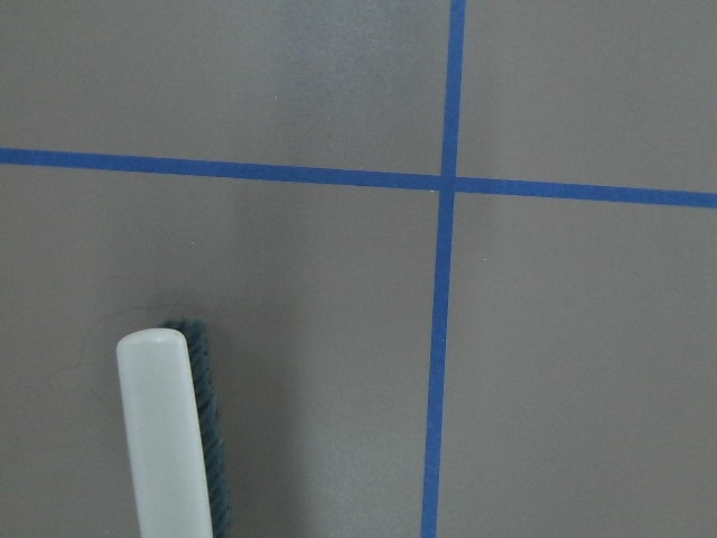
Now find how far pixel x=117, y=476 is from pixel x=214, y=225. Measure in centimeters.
17.1
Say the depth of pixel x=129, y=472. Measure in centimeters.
32.9
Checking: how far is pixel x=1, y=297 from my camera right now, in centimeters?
32.6
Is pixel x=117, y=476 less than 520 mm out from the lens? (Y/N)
Y
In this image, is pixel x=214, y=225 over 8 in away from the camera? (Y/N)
Y
